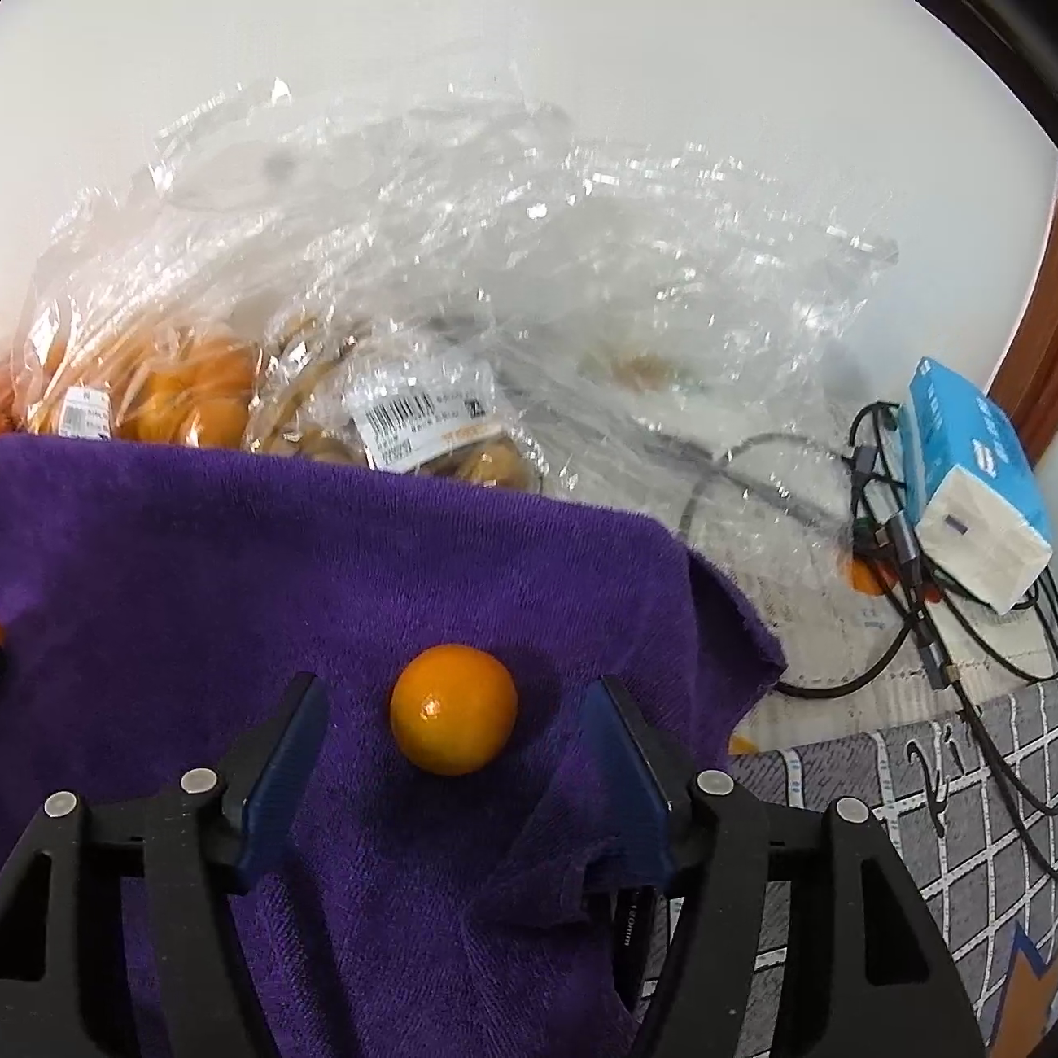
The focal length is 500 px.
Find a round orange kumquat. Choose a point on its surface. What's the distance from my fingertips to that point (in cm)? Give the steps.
Where the fingertips would meet: at (460, 692), depth: about 12.9 cm
Round orange kumquat: at (453, 709), depth: about 11.6 cm
Forward = object depth - fingertip depth = 11.6 - 12.9 = -1.3 cm
Right of the fingertips: about -0.2 cm
Down from the fingertips: about 0.1 cm
Straight-line distance = sqrt(forward^2 + right^2 + down^2) = sqrt((-1.3)^2 + (-0.2)^2 + 0.1^2) = 1.3 cm
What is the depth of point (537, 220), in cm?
16.0
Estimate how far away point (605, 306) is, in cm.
18.0
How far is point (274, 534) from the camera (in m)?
0.165
